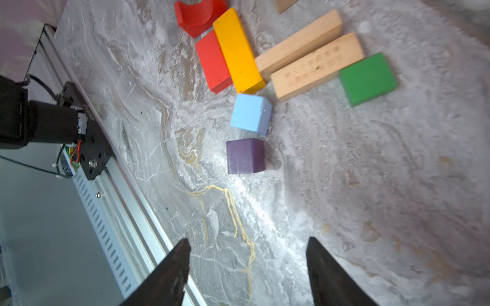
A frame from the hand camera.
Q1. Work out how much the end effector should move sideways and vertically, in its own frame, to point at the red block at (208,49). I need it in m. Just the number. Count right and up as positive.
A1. -0.045, 0.096

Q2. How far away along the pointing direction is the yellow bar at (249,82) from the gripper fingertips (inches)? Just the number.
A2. 5.0

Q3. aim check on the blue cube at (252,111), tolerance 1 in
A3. Nope.

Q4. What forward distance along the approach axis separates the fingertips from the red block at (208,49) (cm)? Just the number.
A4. 16.6

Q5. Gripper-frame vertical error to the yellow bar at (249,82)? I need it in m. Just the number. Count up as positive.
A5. 0.067

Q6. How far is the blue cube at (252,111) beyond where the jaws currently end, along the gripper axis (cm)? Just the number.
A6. 9.5

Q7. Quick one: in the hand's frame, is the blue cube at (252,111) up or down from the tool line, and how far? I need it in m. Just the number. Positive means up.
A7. 0.047

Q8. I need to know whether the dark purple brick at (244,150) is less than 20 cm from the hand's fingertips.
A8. Yep.

